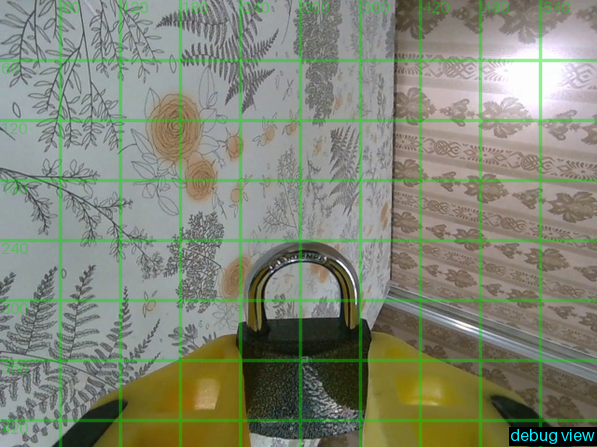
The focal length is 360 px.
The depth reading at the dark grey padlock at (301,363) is 0.08 m.
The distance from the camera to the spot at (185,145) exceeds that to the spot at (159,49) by 0.03 m.
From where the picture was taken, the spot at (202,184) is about 0.25 m away.
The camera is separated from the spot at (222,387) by 0.07 m.
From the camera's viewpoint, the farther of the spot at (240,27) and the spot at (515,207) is the spot at (515,207).
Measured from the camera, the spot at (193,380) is 0.07 m away.
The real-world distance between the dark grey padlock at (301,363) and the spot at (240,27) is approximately 0.23 m.
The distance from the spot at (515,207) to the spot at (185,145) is 0.60 m.
